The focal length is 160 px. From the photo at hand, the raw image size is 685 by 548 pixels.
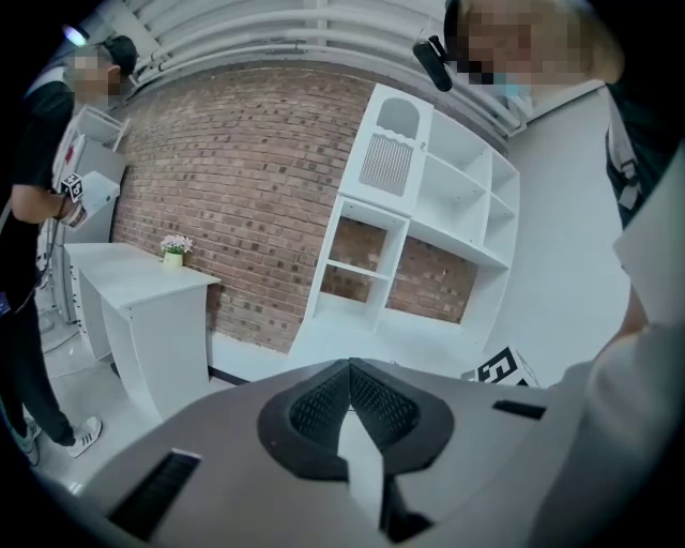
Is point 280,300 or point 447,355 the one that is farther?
point 280,300

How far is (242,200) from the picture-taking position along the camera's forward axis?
0.785 metres

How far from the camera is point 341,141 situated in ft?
2.599

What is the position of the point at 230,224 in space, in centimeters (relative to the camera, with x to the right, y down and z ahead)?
(-65.2, -28.8, 79.3)

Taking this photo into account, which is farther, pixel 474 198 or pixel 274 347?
pixel 274 347

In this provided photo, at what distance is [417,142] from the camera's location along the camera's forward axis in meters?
0.528

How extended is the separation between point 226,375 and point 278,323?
579 millimetres

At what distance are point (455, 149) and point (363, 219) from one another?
753mm

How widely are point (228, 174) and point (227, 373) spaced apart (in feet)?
4.211

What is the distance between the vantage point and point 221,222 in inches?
30.89

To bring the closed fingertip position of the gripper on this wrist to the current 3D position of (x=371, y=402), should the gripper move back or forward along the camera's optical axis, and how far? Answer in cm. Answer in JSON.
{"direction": "back", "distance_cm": 3.4}

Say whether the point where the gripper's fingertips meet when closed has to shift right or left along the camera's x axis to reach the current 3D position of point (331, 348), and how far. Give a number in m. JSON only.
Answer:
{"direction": "left", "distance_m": 0.048}

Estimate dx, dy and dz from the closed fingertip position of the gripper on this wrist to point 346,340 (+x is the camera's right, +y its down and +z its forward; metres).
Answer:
(-0.001, 0.180, 0.430)

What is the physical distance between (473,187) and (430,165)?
0.851ft

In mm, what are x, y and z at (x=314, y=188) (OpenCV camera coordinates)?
(-166, -470, 818)

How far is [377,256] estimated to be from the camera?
89.7cm

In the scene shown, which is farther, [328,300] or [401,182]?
[328,300]

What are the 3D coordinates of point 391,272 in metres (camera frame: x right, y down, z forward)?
(0.183, -0.007, 0.617)

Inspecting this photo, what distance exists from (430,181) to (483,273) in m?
0.663

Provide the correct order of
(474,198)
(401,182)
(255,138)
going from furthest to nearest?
(255,138) > (474,198) > (401,182)

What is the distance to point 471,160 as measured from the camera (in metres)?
0.701

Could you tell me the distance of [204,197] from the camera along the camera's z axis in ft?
2.465

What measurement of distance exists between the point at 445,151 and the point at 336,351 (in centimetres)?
121.8

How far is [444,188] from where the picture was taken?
0.744 meters

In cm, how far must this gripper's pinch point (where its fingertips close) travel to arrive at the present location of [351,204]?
56.4

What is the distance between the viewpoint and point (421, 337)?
0.731 m

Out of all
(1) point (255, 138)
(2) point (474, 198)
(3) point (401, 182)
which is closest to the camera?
(3) point (401, 182)
